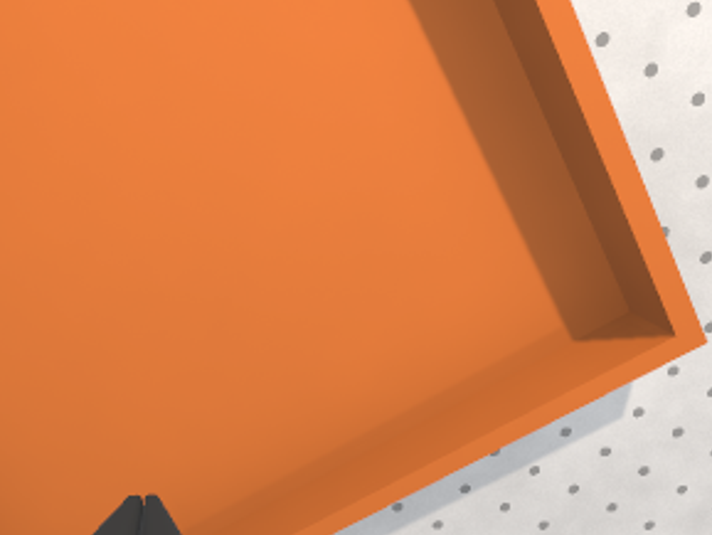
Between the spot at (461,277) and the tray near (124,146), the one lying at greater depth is the spot at (461,277).
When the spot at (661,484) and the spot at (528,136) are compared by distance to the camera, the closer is the spot at (528,136).
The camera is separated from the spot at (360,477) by 0.23 m.
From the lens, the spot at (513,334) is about 0.24 m away.
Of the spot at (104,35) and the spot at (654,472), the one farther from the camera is the spot at (654,472).
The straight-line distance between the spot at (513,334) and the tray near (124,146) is 0.15 m.
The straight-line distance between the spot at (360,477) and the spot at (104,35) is 0.17 m.
